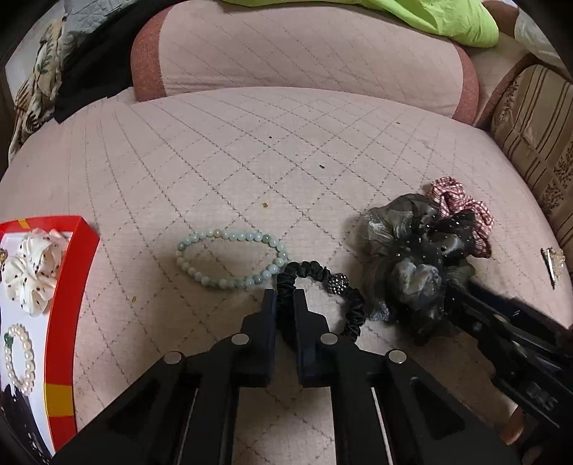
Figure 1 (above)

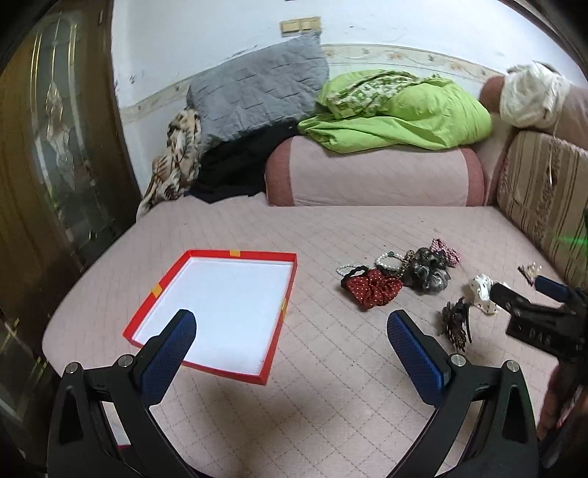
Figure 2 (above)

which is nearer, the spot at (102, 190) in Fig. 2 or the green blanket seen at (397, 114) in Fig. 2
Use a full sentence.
Out of the spot at (102, 190) in Fig. 2 and the green blanket seen at (397, 114) in Fig. 2, closest to the camera is the green blanket seen at (397, 114) in Fig. 2.
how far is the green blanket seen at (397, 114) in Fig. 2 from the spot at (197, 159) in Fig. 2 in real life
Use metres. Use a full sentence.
Taking depth into account, the spot at (197, 159) in Fig. 2 and the green blanket seen at (397, 114) in Fig. 2 are 0.768 metres apart.
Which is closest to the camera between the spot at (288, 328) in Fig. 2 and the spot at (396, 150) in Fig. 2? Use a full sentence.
For the spot at (288, 328) in Fig. 2 versus the spot at (396, 150) in Fig. 2, closer to the camera is the spot at (288, 328) in Fig. 2.
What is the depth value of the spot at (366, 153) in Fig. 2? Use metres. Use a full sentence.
The estimated depth of the spot at (366, 153) in Fig. 2 from the camera is 0.651 metres.
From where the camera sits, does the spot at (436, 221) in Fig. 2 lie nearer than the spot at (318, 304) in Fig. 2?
No.
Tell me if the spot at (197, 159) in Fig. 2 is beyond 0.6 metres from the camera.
Yes.
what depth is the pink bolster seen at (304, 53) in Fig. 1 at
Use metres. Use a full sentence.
The distance between the lens and the pink bolster seen at (304, 53) in Fig. 1 is 0.277 metres.
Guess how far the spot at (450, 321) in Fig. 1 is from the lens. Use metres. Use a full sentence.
Measured from the camera, the spot at (450, 321) in Fig. 1 is 0.092 metres away.
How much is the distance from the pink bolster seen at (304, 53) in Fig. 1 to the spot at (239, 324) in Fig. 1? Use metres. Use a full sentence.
In the real scene, the pink bolster seen at (304, 53) in Fig. 1 and the spot at (239, 324) in Fig. 1 are separated by 0.403 metres, point to point.
